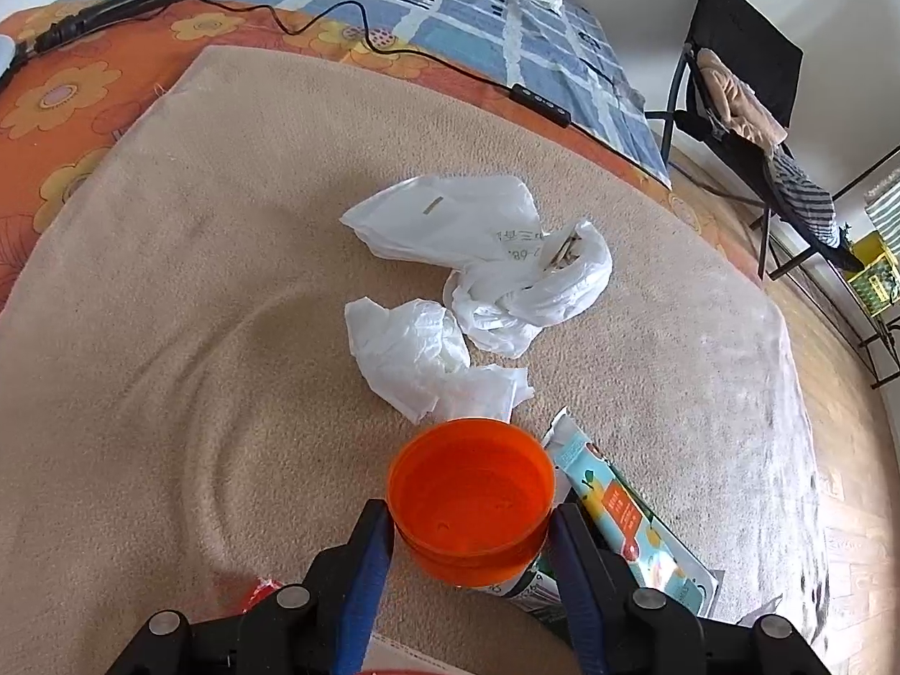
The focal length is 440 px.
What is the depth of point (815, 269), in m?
1.733
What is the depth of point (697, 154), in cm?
144.8
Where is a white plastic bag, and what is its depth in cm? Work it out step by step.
Position in the image: (412, 358)
Edge pixels: (395, 408), (458, 325)
Apparent size = √((458 - 395)² + (408 - 325)²) = 104 px
Actual size ≈ 4.1 cm
Depth = focal length × actual size / apparent size = 440 × 4.1 / 104 = 17.3 cm
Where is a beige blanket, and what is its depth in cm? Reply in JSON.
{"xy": [172, 429], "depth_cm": 13.9}
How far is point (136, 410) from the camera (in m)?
0.133
